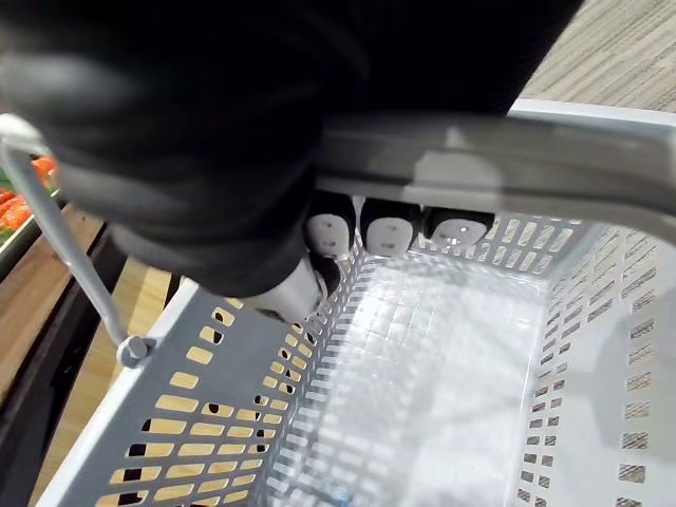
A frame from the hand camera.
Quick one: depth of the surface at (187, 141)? roughly 0.045 m
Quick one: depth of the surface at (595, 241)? roughly 0.245 m
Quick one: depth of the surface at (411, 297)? roughly 0.338 m
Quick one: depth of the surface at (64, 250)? roughly 0.104 m
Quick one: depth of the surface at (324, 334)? roughly 0.323 m
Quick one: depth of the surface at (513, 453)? roughly 0.266 m
